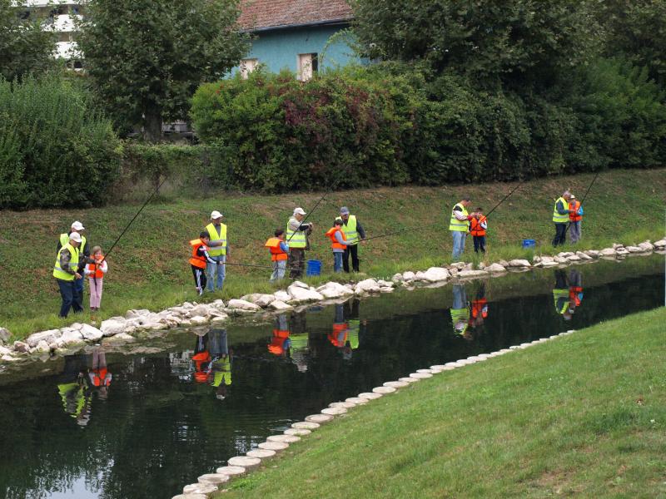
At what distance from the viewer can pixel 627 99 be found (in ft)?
135

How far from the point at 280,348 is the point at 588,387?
28.1 ft

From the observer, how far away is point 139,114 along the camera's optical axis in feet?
111

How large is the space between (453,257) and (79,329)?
11921 millimetres

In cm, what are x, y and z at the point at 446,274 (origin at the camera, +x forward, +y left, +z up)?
(2575, -294, -64)

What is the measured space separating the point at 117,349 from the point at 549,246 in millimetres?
15763

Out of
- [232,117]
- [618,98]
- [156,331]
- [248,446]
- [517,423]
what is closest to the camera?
[517,423]

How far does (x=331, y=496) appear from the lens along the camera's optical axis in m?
8.59

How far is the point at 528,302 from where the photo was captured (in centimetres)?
2214

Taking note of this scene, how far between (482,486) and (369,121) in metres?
25.0

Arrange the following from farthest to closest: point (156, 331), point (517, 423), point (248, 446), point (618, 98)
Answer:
1. point (618, 98)
2. point (156, 331)
3. point (248, 446)
4. point (517, 423)

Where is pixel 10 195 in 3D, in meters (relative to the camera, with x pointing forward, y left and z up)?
(23.89, 7.75, 1.29)

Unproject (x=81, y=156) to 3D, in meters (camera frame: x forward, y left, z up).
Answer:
(24.58, 6.22, 2.29)

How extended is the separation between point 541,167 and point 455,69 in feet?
17.8

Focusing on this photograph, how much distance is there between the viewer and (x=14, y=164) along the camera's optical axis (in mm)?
23719

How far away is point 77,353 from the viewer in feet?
56.5

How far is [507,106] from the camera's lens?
119 ft

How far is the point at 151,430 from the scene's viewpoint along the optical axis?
41.1 ft

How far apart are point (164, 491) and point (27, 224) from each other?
47.0ft

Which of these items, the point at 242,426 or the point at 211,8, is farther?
the point at 211,8

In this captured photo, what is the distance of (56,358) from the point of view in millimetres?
16906

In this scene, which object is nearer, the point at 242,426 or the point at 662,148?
the point at 242,426
